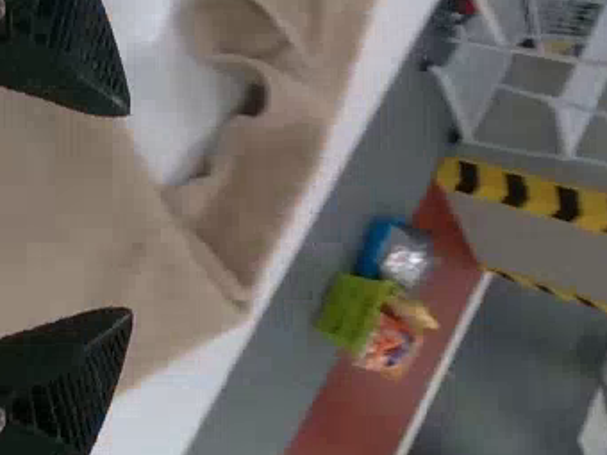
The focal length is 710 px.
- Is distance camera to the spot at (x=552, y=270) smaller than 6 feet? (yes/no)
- no
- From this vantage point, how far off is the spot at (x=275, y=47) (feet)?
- Around 1.6 feet.
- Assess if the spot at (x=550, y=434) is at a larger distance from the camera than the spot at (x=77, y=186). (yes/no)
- yes
